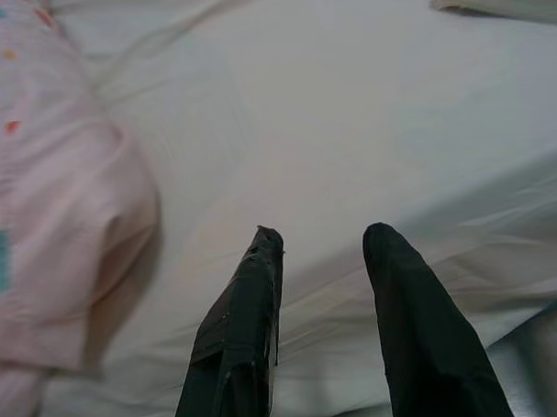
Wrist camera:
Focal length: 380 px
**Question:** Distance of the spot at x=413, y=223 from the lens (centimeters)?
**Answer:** 21.5 cm

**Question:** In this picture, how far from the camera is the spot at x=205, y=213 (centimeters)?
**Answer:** 25.6 cm

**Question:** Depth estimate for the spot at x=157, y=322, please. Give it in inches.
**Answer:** 9.0 in

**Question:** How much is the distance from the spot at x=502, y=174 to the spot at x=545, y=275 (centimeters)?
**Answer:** 10.0 cm

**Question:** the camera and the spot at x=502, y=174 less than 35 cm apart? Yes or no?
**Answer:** Yes

